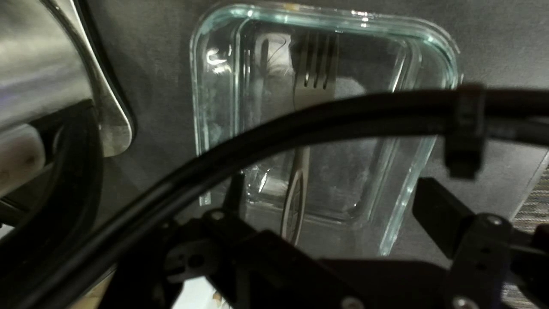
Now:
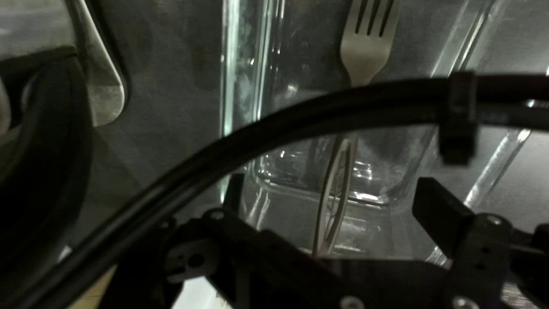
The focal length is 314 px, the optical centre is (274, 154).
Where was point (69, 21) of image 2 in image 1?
[87, 80]
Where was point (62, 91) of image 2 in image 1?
[81, 138]
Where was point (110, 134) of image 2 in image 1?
[123, 161]
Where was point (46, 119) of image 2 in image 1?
[69, 162]
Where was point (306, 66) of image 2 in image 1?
[271, 109]
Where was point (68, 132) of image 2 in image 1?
[84, 171]
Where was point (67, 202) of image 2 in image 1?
[81, 224]
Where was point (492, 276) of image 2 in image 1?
on the gripper
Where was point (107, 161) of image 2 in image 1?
[120, 183]
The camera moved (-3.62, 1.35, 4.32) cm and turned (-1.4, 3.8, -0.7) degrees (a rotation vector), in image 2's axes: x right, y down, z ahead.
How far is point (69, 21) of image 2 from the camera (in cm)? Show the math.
Same point in image 1: (87, 80)
Lens distortion: small
Corrected for the turn = (87, 80) rotated by (1.4, -3.8, 0.7) degrees = (57, 66)
Shift in y = 66 - 21 = 45 px
Pixels from centre = 66 - 154 = -88 px
Depth = (focal length × move down - pixels from centre × move ahead) / shift = (314 × 1.35 - (-88) × 4.32) / 45 = (423.9 - (-380.16)) / 45 = 804.06 / 45 = 17.9 cm
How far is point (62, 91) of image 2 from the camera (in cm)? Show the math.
Same point in image 1: (81, 138)
Lens distortion: small
Corrected for the turn = (81, 138) rotated by (1.4, -3.8, 0.7) degrees = (51, 127)
Shift in y = 127 - 91 = 36 px
Pixels from centre = 127 - 154 = -27 px
Depth = (focal length × move down - pixels from centre × move ahead) / shift = (314 × 1.35 - (-27) × 4.32) / 36 = (423.9 - (-116.64)) / 36 = 540.54 / 36 = 15.0 cm
